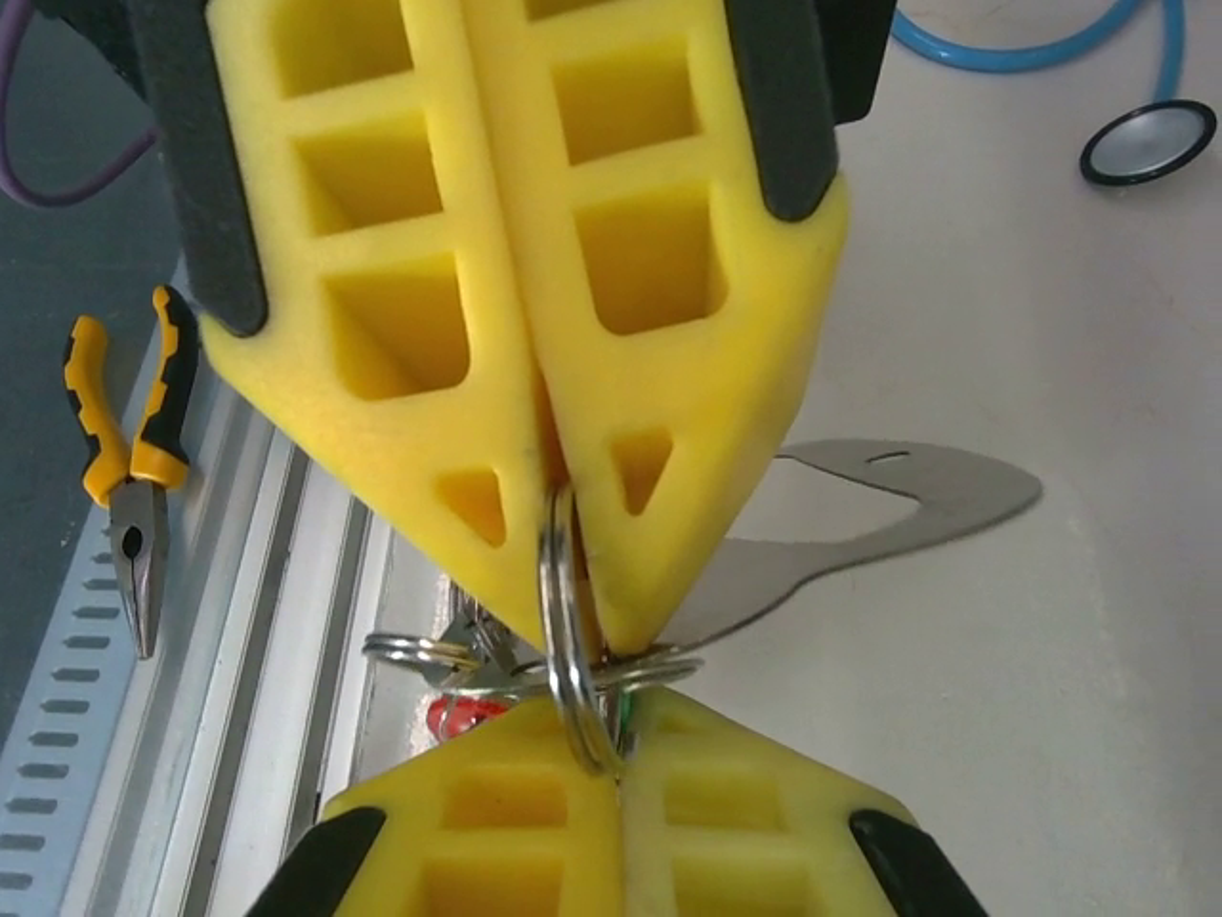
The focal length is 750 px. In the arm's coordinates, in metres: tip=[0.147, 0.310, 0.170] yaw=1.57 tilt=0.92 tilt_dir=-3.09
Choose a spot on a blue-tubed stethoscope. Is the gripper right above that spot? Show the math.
Blue-tubed stethoscope: at (1152, 142)
Where the gripper would land: (618, 726)
Offset right in the picture ≈ 0.212 m
Offset up in the picture ≈ 0.241 m
Picture right, in the arm's axes = (cos(yaw), sin(yaw)) = (cos(1.57), sin(1.57)) = (0.001, 1.000)
Picture up, in the arm's axes = (-sin(yaw), cos(yaw)) = (-1.000, 0.001)
Move = offset right * picture right + offset up * picture up = 0.212 * (0.001, 1.000) + 0.241 * (-1.000, 0.001) = (-0.241, 0.212) m
Target = tip + move = (0.147, 0.310) + (-0.241, 0.212) = (-0.094, 0.522) m
Distance to move = sqrt((-0.241)^2 + 0.212^2) = 0.321 m
Lined up (within 0.02 m)? 0.321 >= 0.02, so no
